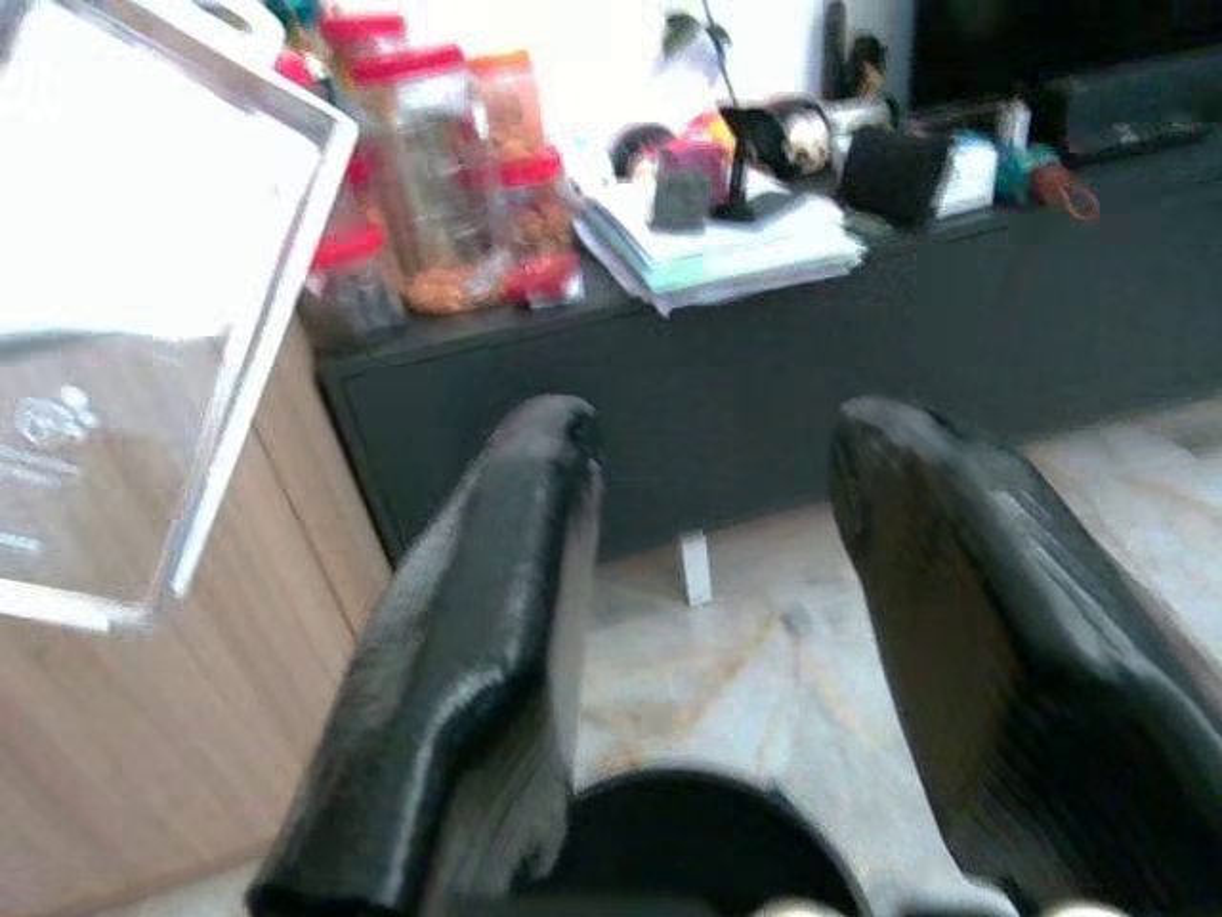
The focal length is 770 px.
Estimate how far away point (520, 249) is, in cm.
87.5
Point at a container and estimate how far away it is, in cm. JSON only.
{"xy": [440, 201], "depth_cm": 81.1}
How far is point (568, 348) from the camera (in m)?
0.790
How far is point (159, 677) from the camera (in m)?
0.670
